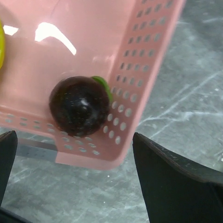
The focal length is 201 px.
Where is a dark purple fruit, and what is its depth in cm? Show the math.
Position in the image: (79, 106)
Edge pixels: (49, 105), (109, 107)
Apparent size = √((109 − 49)² + (107 − 105)²) = 60 px
Real size ≈ 6.1 cm
Distance from the camera = focal length × real size ÷ apparent size = 201 × 6.1 ÷ 60 = 20.4 cm
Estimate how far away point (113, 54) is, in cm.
24.5
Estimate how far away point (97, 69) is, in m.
0.245
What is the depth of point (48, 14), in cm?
21.7
